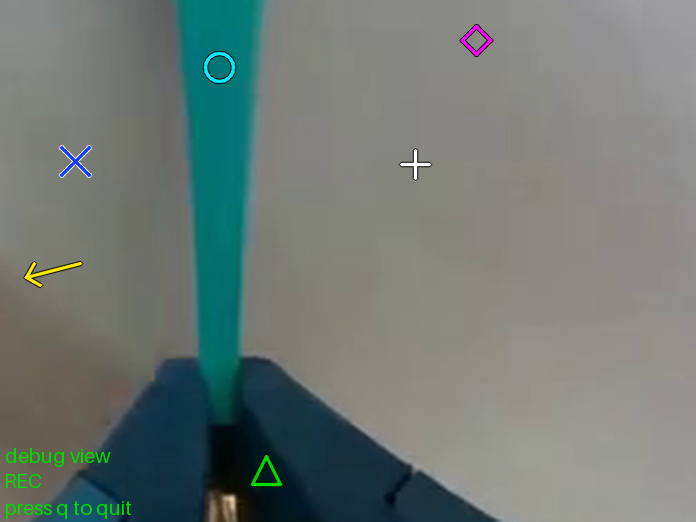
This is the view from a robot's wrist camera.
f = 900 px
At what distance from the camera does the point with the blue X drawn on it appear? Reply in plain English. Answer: About 108 mm from the camera.
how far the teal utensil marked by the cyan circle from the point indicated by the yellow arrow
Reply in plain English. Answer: I'd say 37 mm.
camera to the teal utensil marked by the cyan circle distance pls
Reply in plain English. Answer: Around 98 mm.
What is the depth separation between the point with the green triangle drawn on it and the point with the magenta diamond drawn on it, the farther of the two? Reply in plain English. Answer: Estimated 36 mm.
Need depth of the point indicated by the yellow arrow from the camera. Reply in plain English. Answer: The camera is 109 mm from the point indicated by the yellow arrow.
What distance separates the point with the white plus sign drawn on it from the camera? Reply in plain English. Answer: 121 mm, roughly.
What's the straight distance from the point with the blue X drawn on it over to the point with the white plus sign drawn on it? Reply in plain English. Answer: Best guess: 44 mm.
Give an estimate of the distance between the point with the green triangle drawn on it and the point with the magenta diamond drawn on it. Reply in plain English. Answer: roughly 64 mm
